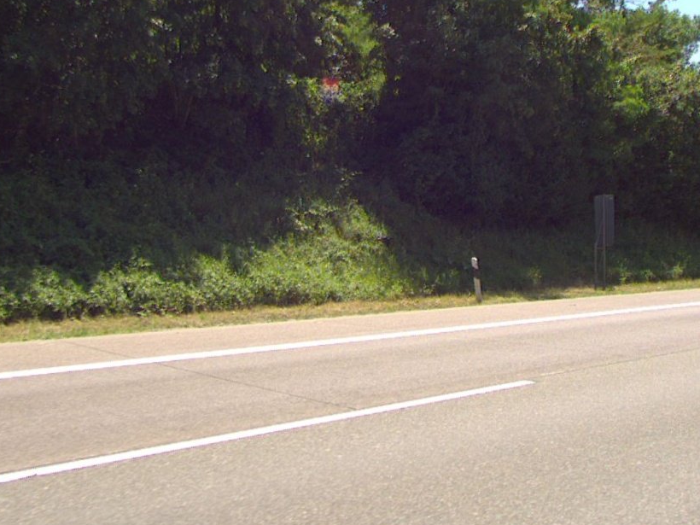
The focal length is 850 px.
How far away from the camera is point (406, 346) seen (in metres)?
11.4

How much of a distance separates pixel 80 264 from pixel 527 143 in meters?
17.0

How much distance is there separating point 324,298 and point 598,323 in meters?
6.49

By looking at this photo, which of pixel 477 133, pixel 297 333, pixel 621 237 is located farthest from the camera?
pixel 621 237

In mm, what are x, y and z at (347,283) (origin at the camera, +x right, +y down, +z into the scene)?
(-69, 461, 19697)

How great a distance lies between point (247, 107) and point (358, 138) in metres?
4.52

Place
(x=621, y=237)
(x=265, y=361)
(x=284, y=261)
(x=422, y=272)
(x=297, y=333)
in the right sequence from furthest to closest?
1. (x=621, y=237)
2. (x=422, y=272)
3. (x=284, y=261)
4. (x=297, y=333)
5. (x=265, y=361)

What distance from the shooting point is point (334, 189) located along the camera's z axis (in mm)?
24345

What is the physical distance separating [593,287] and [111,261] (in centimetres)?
1442

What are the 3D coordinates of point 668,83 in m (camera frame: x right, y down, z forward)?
(12.81, -6.98, 34.69)

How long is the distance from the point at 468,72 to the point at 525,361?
17474 mm

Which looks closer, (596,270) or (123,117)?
(123,117)

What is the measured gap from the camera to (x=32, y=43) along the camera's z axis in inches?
699

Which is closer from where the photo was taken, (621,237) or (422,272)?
(422,272)

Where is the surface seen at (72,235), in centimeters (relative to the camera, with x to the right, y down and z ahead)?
(-573, -54, 1716)

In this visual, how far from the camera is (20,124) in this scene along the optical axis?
19095 millimetres

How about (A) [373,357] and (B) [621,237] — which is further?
(B) [621,237]

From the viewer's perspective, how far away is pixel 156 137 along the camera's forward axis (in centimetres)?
2264

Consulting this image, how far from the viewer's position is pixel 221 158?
23.5 meters

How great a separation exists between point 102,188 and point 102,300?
15.3 ft

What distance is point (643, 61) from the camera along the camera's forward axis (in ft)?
127

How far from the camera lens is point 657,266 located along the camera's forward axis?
29670 mm

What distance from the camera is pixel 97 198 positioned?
1895 centimetres
